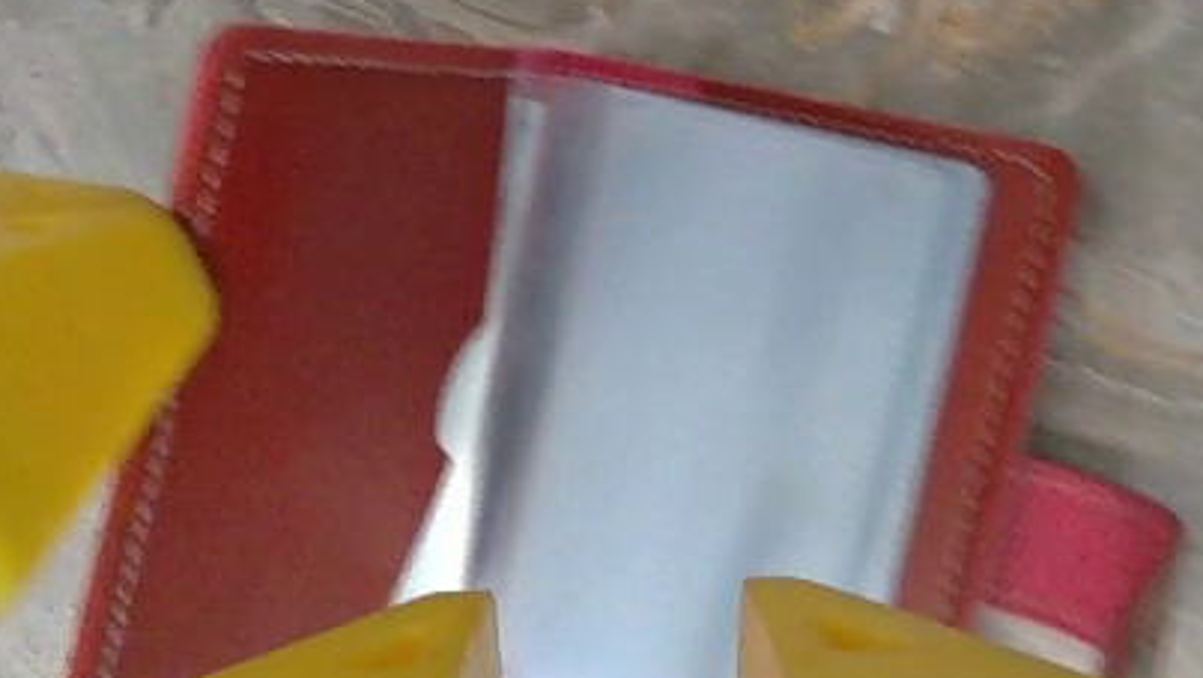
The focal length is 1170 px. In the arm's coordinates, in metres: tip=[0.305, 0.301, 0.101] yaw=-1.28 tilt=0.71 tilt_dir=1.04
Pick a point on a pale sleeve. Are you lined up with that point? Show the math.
Pale sleeve: at (753, 377)
Spot straight below the gripper: (908, 476)
Offset right in the picture ~ -0.022 m
Offset up in the picture ~ 0.013 m
Picture right, in the arm's axes = (cos(yaw), sin(yaw)) = (cos(-1.28), sin(-1.28)) = (0.287, -0.958)
Picture up, in the arm's axes = (-sin(yaw), cos(yaw)) = (0.958, 0.287)
Move = offset right * picture right + offset up * picture up = -0.022 * (0.287, -0.958) + 0.013 * (0.958, 0.287) = (0.006, 0.025) m
Goal = tip + move = (0.305, 0.301) + (0.006, 0.025) = (0.311, 0.326) m
Length of the move = sqrt(0.006**2 + 0.025**2) = 0.026 m
Lined up (within 0.02 m)? 0.026 >= 0.02, so no
